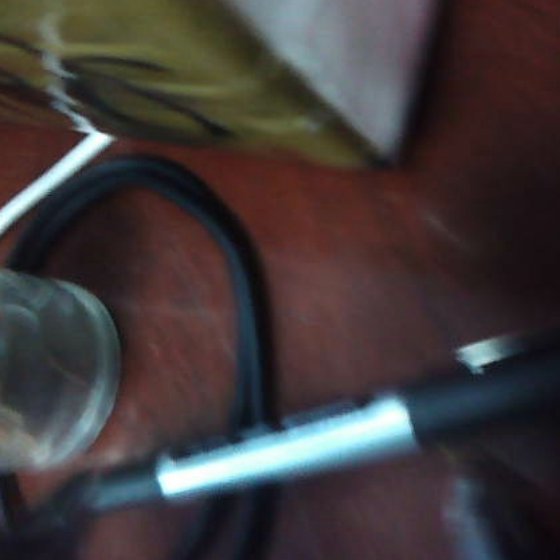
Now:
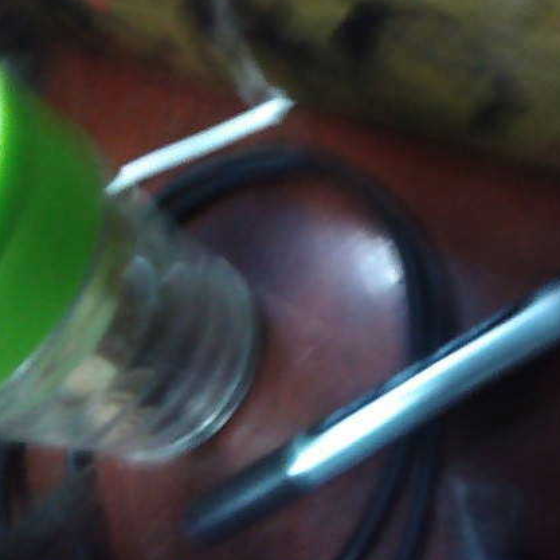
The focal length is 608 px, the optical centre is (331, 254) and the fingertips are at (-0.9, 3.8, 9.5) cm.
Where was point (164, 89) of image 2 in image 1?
[16, 133]
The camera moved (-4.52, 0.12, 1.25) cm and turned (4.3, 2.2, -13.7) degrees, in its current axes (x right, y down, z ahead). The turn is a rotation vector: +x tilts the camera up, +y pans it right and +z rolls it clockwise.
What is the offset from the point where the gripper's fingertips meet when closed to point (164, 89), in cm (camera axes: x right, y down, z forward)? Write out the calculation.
Match in image 1: (16, 133)
Lens distortion: small
Without the rotation = (16, 133) rotated by (-4.3, -2.2, 13.7) degrees = (24, 104)
Disparity in x = 24 - 164 = -140 px
Pixels from centre = 24 - 331 = -307 px
Depth = (focal length × move right - pixels from centre × move ahead) / disparity = (608 × (-4.52) - (-307) × 1.25) / (-140) = (-2748.16 - (-383.75)) / (-140) = -2364.41 / (-140) = 16.9 cm
Right of the camera = (x - centre x) × depth / focal length = (164 - 331) × 16.9 / 608 = -4.6 cm
Down from the camera = (y - centre y) × depth / focal length = (89 - 254) × 16.9 / 608 = -4.6 cm
Offset = (right, down, depth) - fingertips = (-4.6, -4.6, 16.9) - (-0.9, 3.8, 9.5) = (-3.7, -8.4, 7.4) cm
Between the fingers? no
